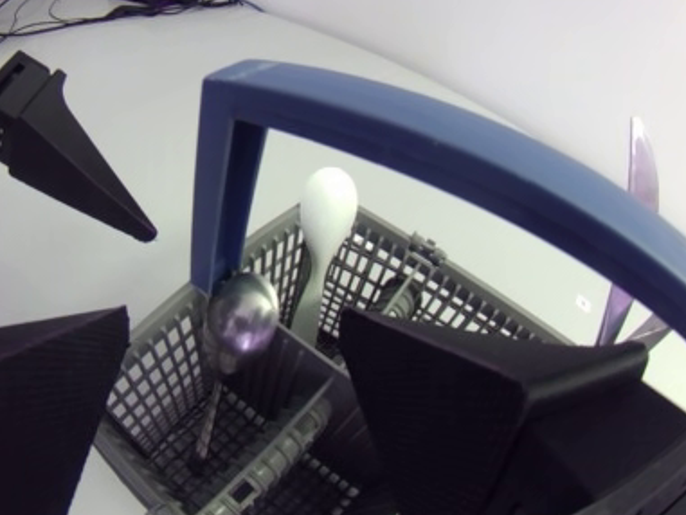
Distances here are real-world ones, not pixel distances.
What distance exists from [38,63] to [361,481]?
262 millimetres

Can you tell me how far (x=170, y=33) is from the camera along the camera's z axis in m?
0.579

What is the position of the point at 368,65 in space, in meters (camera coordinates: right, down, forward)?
(0.051, -0.294, 0.591)

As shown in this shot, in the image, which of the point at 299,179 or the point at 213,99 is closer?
the point at 213,99

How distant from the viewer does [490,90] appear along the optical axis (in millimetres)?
568

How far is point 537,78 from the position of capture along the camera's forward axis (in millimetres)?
511

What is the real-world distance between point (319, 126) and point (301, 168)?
322 mm

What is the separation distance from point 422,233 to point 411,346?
0.967 feet

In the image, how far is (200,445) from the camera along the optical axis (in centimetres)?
19.5

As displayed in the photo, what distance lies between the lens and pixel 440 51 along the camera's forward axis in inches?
22.65

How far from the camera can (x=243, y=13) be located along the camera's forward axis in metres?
0.687

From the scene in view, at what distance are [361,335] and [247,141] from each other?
0.057 m

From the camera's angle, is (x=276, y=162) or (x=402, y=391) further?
(x=276, y=162)

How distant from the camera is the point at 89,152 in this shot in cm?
13.2

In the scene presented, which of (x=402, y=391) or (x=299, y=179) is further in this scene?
(x=299, y=179)

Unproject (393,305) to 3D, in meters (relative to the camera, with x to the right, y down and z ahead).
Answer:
(0.023, 0.021, 0.183)

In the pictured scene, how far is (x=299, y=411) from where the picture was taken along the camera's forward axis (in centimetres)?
14.9
